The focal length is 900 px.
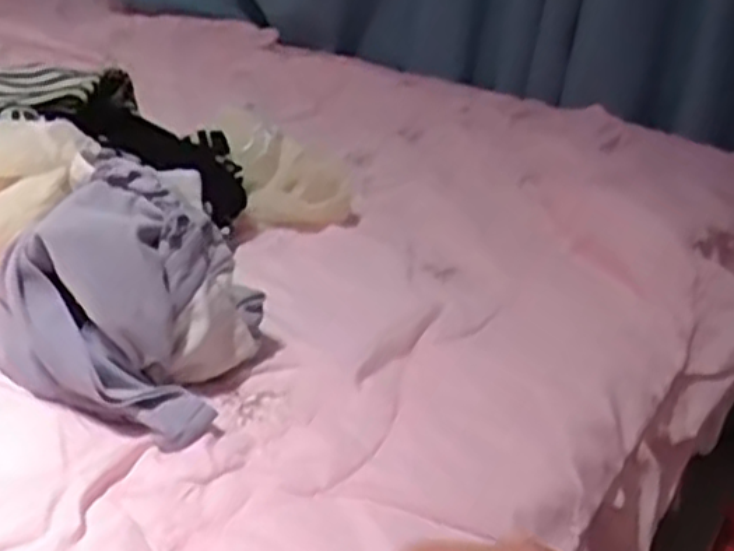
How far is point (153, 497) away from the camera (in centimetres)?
50.1

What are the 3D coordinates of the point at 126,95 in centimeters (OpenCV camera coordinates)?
(-25.3, -19.0, 95.8)

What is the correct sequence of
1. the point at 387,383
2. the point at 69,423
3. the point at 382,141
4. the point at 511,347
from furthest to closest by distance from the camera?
the point at 382,141, the point at 511,347, the point at 387,383, the point at 69,423

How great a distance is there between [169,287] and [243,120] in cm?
37.2

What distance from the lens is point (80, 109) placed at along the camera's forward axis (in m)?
0.837

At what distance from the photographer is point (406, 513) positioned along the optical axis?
0.509 metres

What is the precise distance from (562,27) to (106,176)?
1191 mm

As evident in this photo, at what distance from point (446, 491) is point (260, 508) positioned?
4.43 inches

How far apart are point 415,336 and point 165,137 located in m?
0.342

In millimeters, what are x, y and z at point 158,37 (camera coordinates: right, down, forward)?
(-367, -421, 1601)

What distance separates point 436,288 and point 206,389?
0.245m

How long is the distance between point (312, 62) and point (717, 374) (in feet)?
2.986

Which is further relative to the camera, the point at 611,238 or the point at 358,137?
the point at 358,137

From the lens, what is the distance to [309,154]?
91.0 cm

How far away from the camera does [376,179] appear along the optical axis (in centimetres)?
100.3

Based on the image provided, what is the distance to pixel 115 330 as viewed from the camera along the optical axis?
547 mm

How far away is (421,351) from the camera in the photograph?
676 mm

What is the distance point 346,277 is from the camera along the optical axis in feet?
2.556

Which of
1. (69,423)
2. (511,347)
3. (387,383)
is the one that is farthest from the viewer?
(511,347)

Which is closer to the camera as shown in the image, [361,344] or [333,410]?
[333,410]

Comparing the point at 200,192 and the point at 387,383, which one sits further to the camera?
the point at 200,192

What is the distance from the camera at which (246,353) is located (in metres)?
0.616

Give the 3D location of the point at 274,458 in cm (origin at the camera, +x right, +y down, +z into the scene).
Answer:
(-5.5, 11.0, 54.2)
